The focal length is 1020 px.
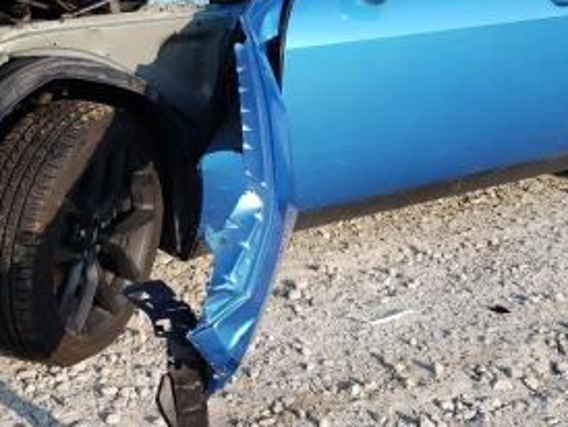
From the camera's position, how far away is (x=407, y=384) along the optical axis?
3.24 m

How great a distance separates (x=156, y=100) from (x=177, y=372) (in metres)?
0.98

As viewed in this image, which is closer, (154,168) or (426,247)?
(154,168)

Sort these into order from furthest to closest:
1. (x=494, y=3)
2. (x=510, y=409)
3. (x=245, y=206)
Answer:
(x=494, y=3)
(x=510, y=409)
(x=245, y=206)

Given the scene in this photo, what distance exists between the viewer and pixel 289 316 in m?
3.59

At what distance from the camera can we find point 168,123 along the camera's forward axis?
3.16m

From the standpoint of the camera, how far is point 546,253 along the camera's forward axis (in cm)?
424

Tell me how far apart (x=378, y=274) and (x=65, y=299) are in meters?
1.34

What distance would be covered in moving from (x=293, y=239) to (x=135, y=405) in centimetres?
132

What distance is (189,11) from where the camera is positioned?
10.5 ft

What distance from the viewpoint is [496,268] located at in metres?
4.08

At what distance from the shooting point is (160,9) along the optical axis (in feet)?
10.4

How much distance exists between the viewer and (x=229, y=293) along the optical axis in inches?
99.0

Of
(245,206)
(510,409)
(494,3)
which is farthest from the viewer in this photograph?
(494,3)

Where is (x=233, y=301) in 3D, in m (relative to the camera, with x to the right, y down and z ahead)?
(-0.12, 0.21, 2.50)

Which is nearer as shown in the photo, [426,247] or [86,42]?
[86,42]

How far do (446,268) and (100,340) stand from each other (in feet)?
4.88

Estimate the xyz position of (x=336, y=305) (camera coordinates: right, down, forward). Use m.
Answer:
(0.19, 0.33, 3.68)

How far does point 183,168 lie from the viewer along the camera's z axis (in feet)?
10.6

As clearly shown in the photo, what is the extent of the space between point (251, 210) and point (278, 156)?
221 mm

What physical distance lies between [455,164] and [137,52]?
52.9 inches

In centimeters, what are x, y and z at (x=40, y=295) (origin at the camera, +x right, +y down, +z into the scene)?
(-70, 23, 293)

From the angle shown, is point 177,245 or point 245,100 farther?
point 177,245
